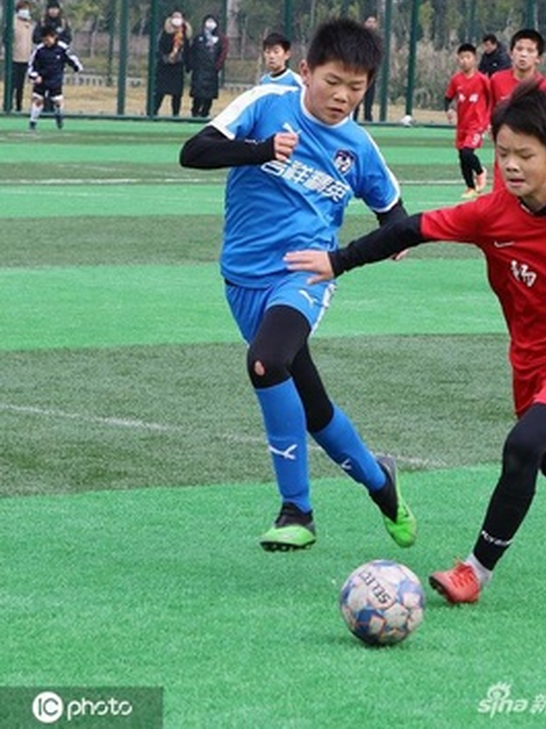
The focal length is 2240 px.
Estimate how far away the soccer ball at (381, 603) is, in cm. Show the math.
Opposite edges: (381, 559), (381, 647)
Real span ≈ 25.9 cm
Span in the image = 647 − 559 = 88 px
Distance from the camera = focal length × real span ÷ span in the image = 2240 × 25.9 ÷ 88 = 659.3 cm
